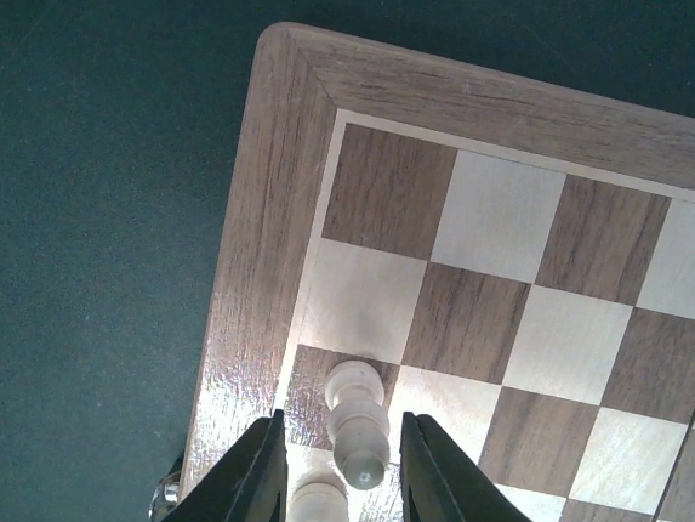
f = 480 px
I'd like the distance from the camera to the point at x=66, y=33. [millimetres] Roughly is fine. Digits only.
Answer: 141
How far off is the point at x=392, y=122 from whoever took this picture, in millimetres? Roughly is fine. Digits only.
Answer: 125
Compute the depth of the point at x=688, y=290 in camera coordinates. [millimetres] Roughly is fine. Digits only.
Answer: 134
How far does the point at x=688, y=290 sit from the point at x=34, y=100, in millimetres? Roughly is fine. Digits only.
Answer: 201
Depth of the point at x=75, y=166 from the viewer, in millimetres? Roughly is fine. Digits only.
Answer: 147
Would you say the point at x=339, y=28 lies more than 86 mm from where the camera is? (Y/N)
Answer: Y
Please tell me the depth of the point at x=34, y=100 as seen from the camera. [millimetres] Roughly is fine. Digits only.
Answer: 143
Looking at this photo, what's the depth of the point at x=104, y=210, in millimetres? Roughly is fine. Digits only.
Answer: 149
